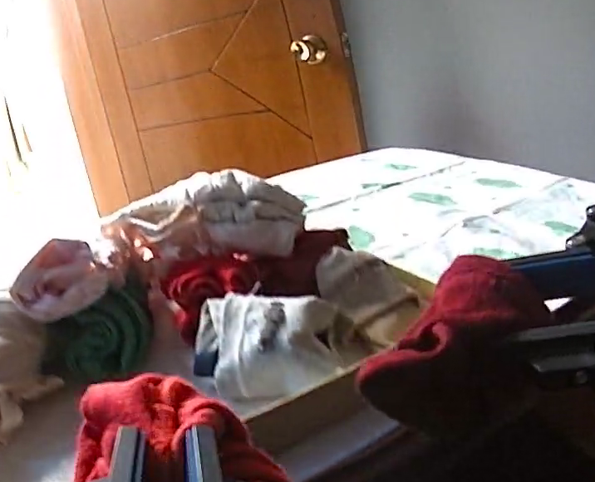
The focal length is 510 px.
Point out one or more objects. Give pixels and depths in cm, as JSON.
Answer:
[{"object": "bright red knitted garment", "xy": [171, 411], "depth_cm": 12.5}]

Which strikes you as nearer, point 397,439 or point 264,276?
point 397,439

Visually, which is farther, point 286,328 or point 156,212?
point 156,212

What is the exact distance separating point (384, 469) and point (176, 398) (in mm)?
139

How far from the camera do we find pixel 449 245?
466 mm

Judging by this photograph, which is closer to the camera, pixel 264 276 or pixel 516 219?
pixel 264 276

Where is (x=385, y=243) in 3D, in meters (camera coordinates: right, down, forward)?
(0.085, 0.001, 0.488)

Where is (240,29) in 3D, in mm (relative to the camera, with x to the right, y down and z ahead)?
(-112, -510, 1149)

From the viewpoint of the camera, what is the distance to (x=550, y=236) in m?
0.456

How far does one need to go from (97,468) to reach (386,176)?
0.661 metres

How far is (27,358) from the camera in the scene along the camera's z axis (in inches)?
10.71

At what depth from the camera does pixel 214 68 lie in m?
1.227

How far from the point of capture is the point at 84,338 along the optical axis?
29.2 cm

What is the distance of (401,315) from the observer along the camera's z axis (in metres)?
0.305

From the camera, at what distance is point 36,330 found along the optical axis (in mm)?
285

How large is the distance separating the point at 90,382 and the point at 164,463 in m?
0.221

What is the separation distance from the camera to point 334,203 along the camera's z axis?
0.632 meters

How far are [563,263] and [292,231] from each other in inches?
7.22
